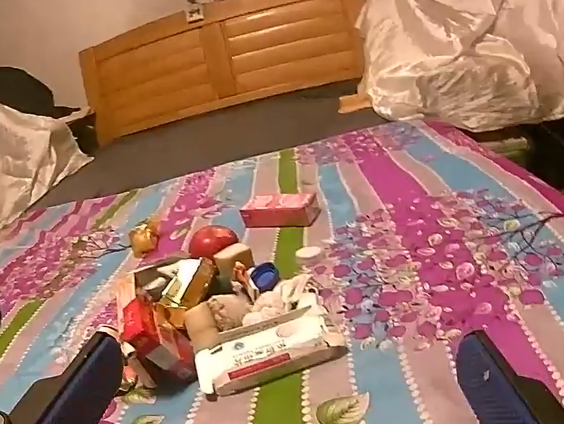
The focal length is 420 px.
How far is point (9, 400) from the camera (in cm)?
39.5
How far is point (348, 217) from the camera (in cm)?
66.7
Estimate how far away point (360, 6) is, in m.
1.831
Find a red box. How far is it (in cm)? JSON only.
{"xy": [269, 210], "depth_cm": 71.8}
